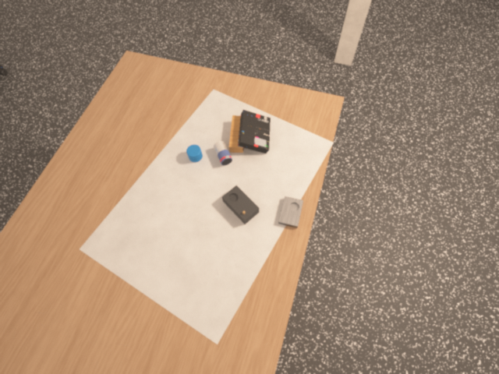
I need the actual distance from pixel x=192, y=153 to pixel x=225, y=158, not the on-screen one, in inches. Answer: 3.7
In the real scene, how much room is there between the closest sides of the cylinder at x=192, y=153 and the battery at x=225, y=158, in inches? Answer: 1.4
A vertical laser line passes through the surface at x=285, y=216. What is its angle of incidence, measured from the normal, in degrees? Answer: 0
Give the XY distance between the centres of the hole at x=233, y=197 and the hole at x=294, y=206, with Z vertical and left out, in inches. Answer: 6.1
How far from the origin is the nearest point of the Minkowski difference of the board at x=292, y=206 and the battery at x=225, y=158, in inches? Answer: 6.9
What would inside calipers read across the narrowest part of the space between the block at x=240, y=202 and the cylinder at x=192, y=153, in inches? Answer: 5.5
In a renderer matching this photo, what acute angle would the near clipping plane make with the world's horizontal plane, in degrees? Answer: 27
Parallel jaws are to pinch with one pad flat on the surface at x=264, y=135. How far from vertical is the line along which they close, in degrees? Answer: 23
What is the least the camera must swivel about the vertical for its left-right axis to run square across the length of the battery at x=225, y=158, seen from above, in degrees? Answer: 19
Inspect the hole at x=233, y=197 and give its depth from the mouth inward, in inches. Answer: 0.2
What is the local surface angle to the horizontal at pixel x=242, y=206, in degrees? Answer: 0
